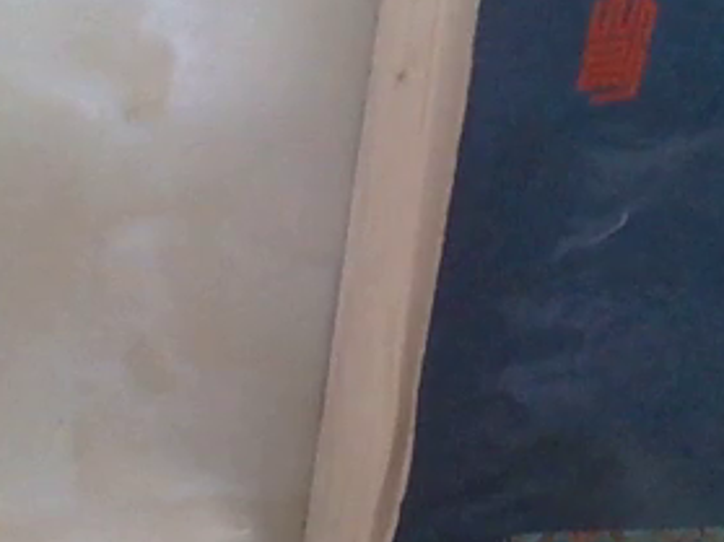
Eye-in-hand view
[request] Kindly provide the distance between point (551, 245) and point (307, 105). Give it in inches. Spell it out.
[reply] one inch
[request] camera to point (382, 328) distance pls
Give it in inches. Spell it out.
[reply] three inches
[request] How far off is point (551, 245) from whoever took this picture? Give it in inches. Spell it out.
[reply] three inches
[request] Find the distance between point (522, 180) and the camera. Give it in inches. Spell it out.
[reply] three inches
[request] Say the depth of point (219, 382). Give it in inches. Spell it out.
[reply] three inches
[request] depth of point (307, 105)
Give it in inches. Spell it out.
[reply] three inches
